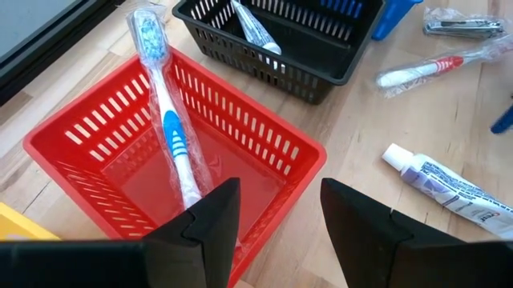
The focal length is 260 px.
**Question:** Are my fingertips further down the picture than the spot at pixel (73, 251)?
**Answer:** no

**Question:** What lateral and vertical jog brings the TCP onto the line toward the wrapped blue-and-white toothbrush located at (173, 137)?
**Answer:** left: 67 mm and up: 2 mm

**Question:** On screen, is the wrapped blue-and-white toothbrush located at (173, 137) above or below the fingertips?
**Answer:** above

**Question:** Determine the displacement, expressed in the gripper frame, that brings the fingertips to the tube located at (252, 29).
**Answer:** left: 16 mm, up: 76 mm and forward: 171 mm

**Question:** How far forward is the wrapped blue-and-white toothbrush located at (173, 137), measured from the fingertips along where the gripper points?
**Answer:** 68 mm

